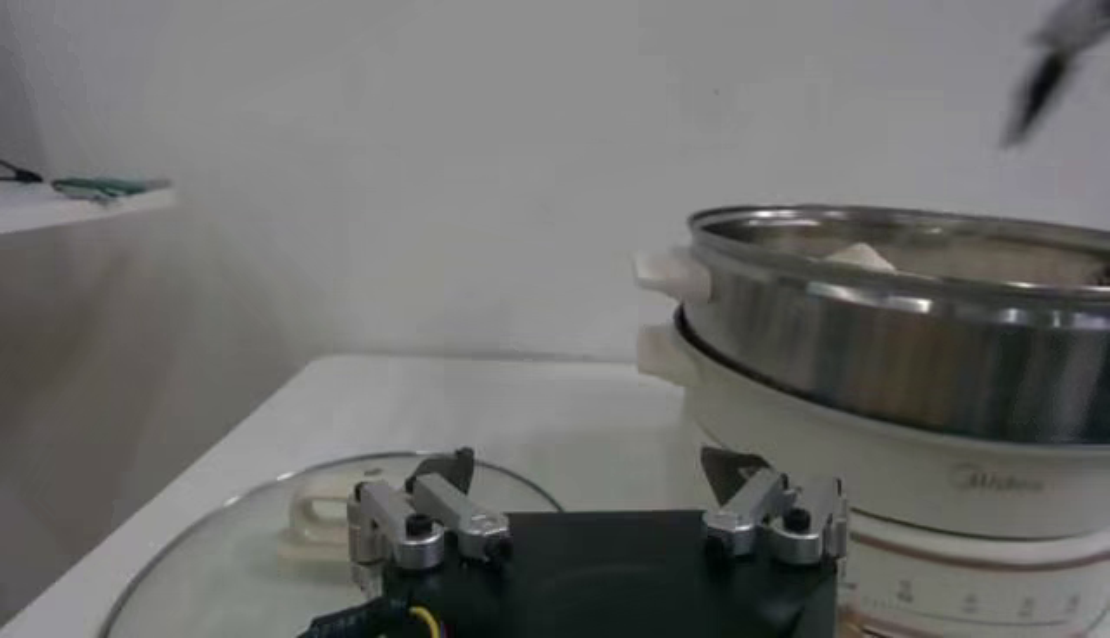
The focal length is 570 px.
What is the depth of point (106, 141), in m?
0.660
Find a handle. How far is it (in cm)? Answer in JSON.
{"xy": [672, 273], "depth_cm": 35.9}
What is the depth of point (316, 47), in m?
0.620
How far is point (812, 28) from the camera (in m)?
0.593
